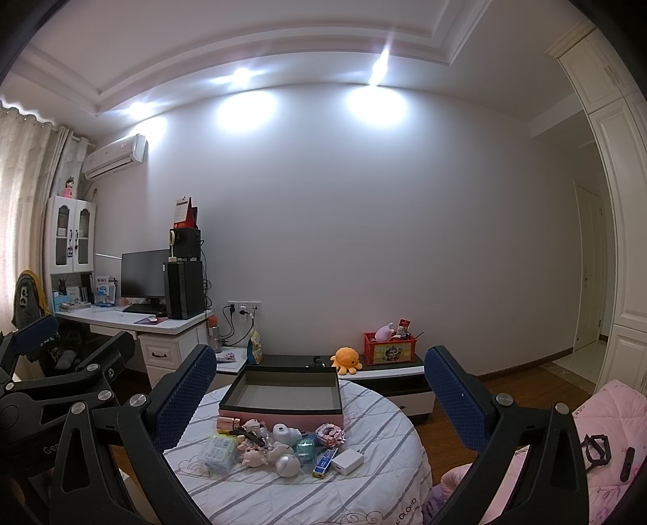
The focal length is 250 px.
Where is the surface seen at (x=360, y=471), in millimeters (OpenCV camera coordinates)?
(74, 339, 333)

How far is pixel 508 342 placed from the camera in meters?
1.71

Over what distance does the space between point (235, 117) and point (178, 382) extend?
2.13m

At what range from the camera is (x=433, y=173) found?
1645 millimetres

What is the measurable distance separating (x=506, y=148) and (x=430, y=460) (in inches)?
101.23

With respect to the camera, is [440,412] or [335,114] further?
[335,114]

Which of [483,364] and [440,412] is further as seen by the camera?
[483,364]

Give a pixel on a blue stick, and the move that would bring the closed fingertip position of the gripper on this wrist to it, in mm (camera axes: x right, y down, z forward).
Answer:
(323, 466), offset (8, 295, 215)

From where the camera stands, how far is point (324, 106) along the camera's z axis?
1.62 metres

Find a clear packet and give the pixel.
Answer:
[220,450]

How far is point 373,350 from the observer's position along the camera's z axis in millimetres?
1492

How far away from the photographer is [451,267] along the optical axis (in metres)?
1.68

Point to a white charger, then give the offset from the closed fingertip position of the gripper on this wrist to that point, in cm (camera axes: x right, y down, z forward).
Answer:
(348, 460), offset (5.3, 29.1, 22.4)

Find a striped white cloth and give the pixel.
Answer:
(242, 496)

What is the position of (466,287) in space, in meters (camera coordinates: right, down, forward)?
(1.144, 0.081, 1.689)

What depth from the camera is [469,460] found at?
87.9cm

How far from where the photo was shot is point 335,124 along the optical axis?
1.63 metres

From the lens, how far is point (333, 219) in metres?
1.67

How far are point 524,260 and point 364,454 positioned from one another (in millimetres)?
2235

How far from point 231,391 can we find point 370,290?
1292mm

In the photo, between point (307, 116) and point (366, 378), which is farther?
point (307, 116)
